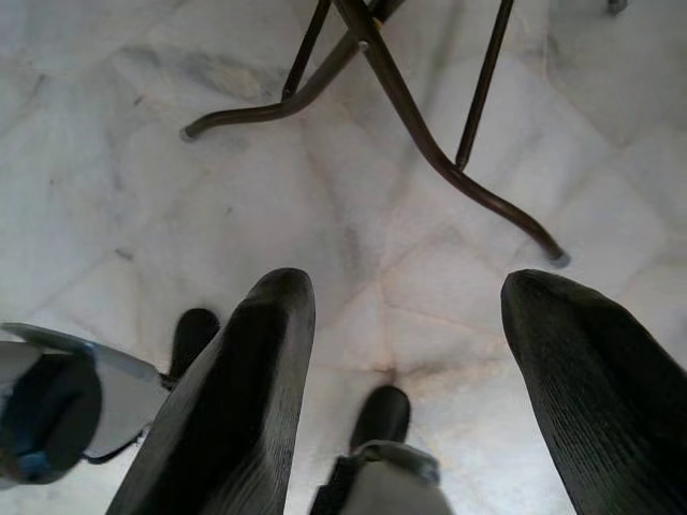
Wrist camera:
Please report the distance between the lens and the point at (x=399, y=102). Measure in centimeters.

approximately 45.1 centimetres

Estimate the true distance between the point at (x=242, y=274) and the point at (x=461, y=149). Measure in centimeters.

approximately 37.8 centimetres

Is distance camera to the point at (x=430, y=307) smaller than 30 centimetres?

no

quick q: the point at (x=242, y=274) farther from cam than the point at (x=368, y=53)?

yes

What's the distance to the point at (x=461, y=149) from the camera position, in centimeters?

approximately 57.2 centimetres

How much distance separates the camera from the point at (x=143, y=371), in centimeters?

approximately 40.0 centimetres

